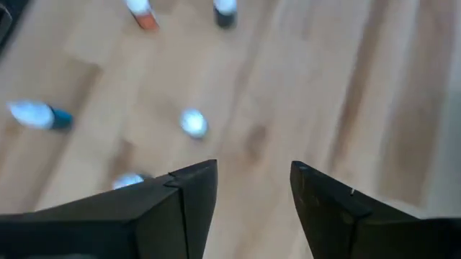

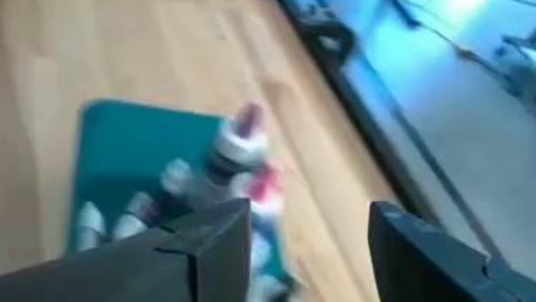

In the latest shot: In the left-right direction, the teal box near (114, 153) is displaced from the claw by 13 cm left.
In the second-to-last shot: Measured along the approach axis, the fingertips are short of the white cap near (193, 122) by 7 cm.
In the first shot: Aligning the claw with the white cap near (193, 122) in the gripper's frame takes 4 cm left and 0 cm up.
